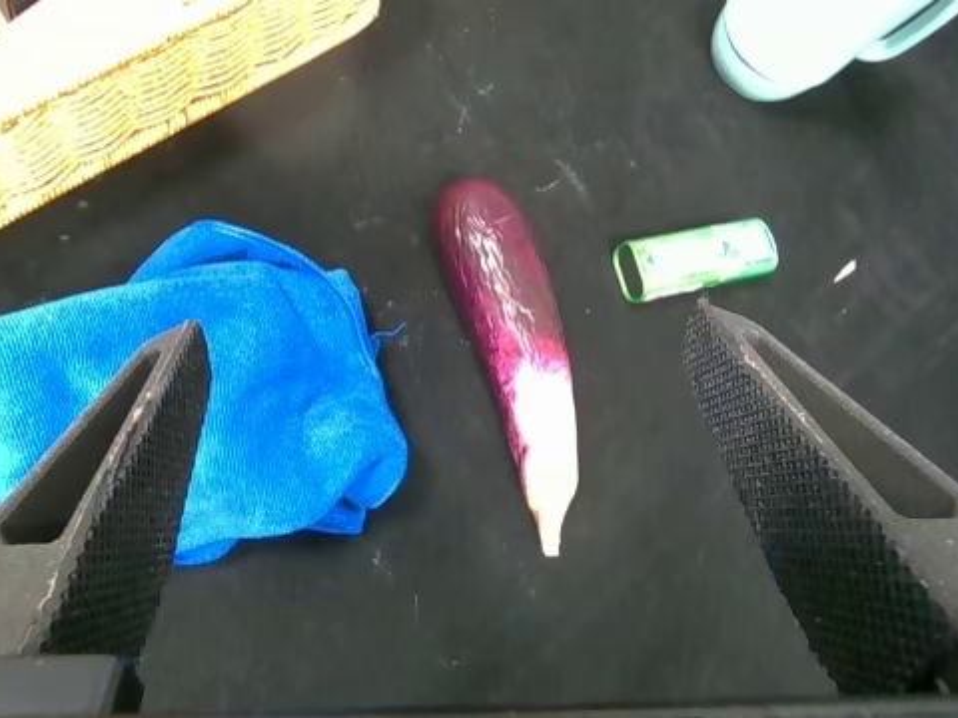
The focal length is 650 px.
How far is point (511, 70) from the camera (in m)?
0.354
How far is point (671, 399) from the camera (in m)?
0.321
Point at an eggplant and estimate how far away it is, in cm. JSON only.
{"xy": [493, 268], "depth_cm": 28.2}
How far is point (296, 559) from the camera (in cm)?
26.9
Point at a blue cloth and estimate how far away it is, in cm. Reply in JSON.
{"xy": [302, 445], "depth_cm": 23.8}
